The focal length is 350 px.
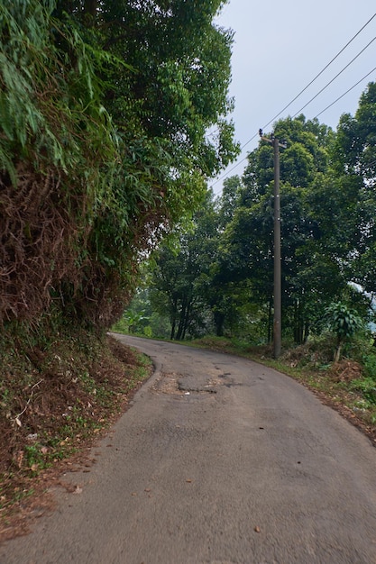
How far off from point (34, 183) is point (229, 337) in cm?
1965

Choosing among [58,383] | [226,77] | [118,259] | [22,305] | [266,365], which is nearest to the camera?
[22,305]

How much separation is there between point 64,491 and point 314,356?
10.3 metres

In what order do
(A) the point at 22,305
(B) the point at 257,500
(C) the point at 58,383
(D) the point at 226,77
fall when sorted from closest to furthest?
(B) the point at 257,500
(A) the point at 22,305
(C) the point at 58,383
(D) the point at 226,77

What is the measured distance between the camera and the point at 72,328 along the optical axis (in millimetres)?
6770

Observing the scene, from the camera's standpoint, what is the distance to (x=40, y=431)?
4289 millimetres

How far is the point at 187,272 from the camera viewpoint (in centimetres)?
2350

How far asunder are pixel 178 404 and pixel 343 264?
10041 millimetres

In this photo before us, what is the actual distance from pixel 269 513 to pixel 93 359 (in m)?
4.97

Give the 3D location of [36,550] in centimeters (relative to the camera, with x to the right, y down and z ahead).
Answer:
(-104, 185, 243)

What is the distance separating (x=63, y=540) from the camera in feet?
8.41

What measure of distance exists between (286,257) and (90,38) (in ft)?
40.1

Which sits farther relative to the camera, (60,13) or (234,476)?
(60,13)

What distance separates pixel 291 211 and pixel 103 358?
10.9 m

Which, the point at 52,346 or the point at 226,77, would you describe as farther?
the point at 226,77

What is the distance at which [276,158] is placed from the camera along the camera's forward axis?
14.2 m

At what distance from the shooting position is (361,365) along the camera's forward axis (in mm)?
10328

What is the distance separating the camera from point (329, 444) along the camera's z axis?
15.5 feet

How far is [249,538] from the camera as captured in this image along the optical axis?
104 inches

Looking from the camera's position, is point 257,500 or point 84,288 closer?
point 257,500

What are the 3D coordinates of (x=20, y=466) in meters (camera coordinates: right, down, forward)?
(-1.68, 1.85, 3.55)

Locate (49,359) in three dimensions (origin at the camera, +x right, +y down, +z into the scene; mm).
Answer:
(-2115, 1174, 5395)

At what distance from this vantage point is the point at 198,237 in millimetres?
23250
